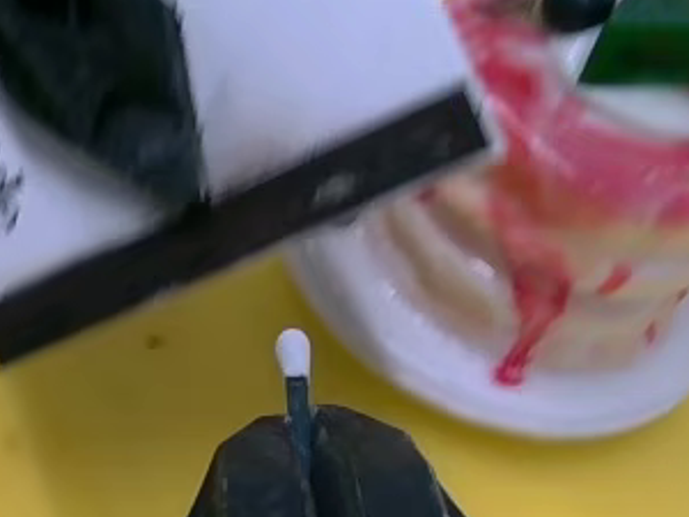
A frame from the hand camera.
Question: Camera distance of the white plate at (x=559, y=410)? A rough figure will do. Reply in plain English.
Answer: The white plate at (x=559, y=410) lies at roughly 8 inches from the camera.

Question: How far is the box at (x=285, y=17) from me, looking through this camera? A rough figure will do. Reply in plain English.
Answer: The distance from the camera to the box at (x=285, y=17) is 5 inches.

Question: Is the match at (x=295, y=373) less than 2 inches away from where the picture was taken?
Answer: Nope

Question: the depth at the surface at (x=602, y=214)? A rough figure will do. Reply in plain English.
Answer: The estimated depth of the surface at (x=602, y=214) from the camera is 7 inches.

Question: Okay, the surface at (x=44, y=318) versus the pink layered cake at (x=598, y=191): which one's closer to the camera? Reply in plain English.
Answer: The surface at (x=44, y=318) and the pink layered cake at (x=598, y=191) differ in depth, and the closer of them is the surface at (x=44, y=318).

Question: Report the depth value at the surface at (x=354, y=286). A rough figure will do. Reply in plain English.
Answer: The surface at (x=354, y=286) lies at roughly 9 inches from the camera.

